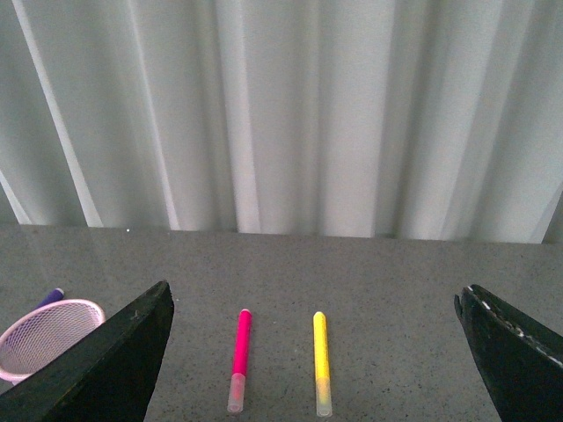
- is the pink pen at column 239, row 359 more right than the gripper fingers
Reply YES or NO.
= NO
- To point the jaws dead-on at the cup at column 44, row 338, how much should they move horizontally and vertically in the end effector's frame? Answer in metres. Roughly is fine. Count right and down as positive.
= [-0.25, 0.21]
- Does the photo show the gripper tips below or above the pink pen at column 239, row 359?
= above
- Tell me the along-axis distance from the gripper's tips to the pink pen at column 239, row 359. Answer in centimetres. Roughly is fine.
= 19
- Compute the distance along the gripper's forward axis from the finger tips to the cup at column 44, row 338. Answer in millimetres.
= 165
